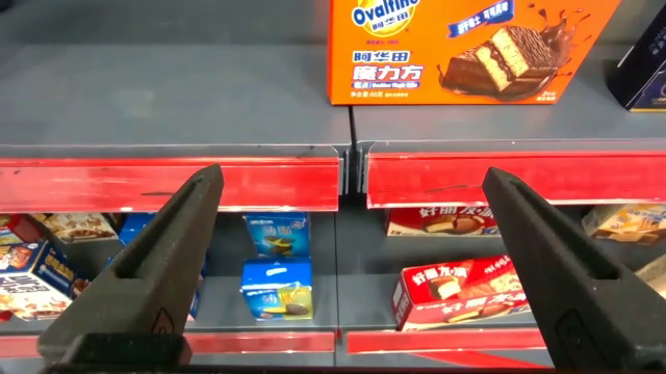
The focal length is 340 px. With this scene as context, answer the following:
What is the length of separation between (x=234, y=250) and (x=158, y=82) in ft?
1.254

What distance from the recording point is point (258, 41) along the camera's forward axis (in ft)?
1.034

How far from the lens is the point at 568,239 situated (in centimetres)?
8.8

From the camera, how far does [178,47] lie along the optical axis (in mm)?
310

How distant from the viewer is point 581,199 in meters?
0.251

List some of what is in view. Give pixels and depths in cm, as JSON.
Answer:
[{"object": "orange box", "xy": [457, 52], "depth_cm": 22.8}]

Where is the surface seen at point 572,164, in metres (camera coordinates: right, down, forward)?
(0.167, -0.015, 0.233)

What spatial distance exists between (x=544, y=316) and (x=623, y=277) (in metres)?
0.021

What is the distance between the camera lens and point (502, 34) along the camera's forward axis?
0.220m

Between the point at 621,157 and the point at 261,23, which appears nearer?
the point at 621,157

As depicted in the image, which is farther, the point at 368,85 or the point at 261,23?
the point at 261,23

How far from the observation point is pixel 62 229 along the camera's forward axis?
1.839 feet

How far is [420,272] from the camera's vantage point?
18.87 inches

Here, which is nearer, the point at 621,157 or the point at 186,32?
the point at 621,157

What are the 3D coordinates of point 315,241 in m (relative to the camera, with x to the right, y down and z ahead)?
(-0.028, 0.100, 0.614)

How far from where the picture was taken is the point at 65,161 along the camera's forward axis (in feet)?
0.749

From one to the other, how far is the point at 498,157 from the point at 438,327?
38.1 centimetres

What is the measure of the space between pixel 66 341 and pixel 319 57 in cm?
27.8
